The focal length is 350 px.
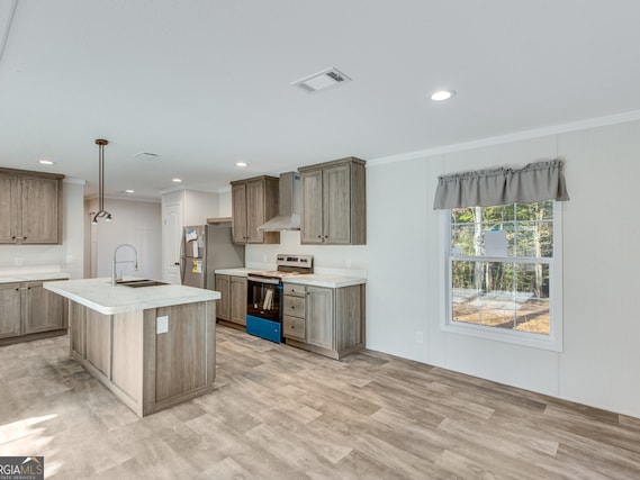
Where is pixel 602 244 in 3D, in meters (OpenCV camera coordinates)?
(2.34, 0.04, 2.83)

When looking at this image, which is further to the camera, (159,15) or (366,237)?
(366,237)

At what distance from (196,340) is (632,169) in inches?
152

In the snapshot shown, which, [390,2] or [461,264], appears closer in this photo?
[390,2]

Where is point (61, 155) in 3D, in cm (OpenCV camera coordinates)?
(-300, -98, 420)

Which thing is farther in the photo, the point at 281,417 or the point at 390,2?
the point at 281,417

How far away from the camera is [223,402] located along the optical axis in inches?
119

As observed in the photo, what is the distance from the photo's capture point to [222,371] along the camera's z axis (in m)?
3.75

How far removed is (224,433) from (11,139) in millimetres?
3475

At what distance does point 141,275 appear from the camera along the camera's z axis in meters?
8.34

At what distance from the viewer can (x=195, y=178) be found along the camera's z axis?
5.61m

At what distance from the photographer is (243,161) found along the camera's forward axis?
14.7ft

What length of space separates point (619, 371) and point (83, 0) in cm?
416

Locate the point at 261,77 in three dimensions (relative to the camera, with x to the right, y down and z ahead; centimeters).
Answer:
(-36, -101, 219)

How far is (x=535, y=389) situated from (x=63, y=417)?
3962mm

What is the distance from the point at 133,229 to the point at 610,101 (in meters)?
8.68

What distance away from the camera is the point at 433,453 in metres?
2.28

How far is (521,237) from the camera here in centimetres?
332

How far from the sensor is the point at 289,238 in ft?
18.2

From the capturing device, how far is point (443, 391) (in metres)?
3.19

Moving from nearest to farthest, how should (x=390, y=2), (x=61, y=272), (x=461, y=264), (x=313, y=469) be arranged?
(x=390, y=2)
(x=313, y=469)
(x=461, y=264)
(x=61, y=272)

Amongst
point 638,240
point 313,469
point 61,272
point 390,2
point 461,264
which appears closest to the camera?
point 390,2

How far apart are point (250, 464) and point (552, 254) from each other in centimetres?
297
